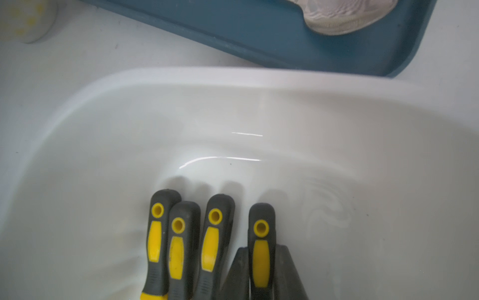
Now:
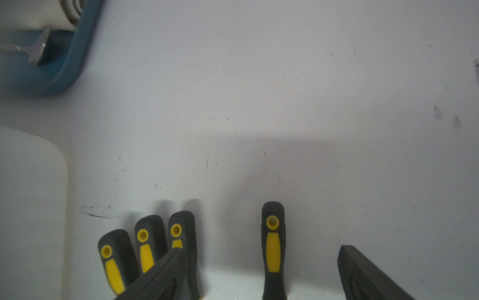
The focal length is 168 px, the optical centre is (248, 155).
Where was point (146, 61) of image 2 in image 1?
out of view
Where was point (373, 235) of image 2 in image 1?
out of view
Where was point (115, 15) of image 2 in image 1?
out of view
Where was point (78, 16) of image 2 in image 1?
out of view
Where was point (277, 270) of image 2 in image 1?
moved
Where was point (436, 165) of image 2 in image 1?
out of view
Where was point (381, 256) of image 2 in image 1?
out of view
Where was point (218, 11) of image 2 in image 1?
out of view
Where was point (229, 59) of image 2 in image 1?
out of view
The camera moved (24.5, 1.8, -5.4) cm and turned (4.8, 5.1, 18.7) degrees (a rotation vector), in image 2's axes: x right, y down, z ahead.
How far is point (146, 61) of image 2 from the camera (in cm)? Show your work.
Match in image 1: out of view, so can't triangulate
Depth by eye ~ 16.6 cm
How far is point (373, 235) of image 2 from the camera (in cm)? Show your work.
Match in image 1: out of view, so can't triangulate
Depth by eye ~ 11.5 cm
